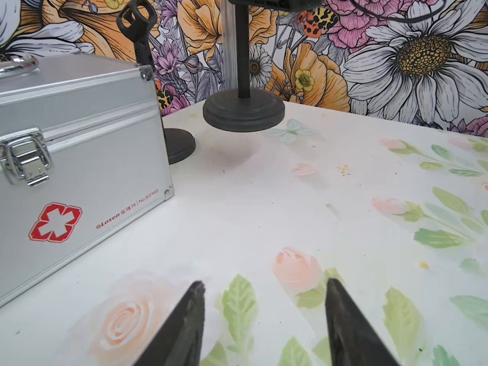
Operator: What's the distance between the gripper's fingertips and the silver first-aid case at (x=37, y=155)? Tell me briefly.
Robot: It measures 221 mm.
